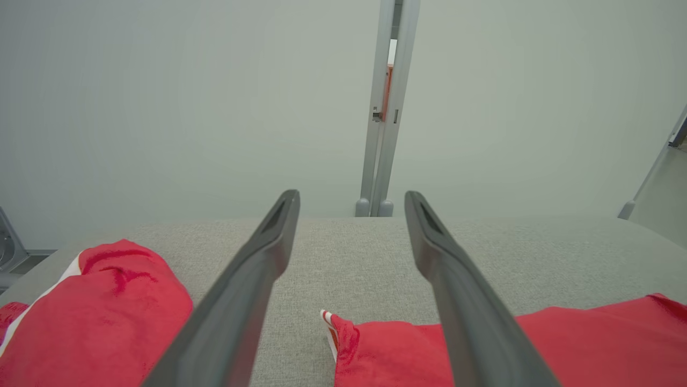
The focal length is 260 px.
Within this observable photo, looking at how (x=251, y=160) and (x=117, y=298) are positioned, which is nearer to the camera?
(x=117, y=298)

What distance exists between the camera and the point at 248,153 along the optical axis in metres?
0.669

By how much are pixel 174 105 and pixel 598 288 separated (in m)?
0.833

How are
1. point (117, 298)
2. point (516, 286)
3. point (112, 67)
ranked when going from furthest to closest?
1. point (112, 67)
2. point (516, 286)
3. point (117, 298)

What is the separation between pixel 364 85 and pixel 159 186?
1.936 ft

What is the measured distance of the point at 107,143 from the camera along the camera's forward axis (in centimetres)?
61.4

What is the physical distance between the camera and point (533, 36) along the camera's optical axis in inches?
23.85

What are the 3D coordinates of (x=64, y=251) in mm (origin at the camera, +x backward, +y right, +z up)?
(-352, -394, -95)

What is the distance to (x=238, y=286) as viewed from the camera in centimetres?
6.5

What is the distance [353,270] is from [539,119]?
0.708 m

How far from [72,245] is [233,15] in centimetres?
50.0

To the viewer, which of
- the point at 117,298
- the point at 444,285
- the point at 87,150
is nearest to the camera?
the point at 444,285

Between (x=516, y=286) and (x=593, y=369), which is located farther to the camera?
(x=516, y=286)

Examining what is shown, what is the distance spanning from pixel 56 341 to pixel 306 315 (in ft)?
0.681

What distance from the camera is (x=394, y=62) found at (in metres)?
0.608

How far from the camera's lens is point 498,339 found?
5.4cm

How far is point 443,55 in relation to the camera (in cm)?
60.6

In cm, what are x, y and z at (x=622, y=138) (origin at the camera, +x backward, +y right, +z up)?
(-76.5, 86.3, 14.4)

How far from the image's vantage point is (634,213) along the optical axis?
91.3 centimetres

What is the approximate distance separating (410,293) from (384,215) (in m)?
0.486

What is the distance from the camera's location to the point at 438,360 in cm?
20.5

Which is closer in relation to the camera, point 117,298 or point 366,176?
point 117,298

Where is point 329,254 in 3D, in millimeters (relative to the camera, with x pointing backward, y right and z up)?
(-353, -17, -94)
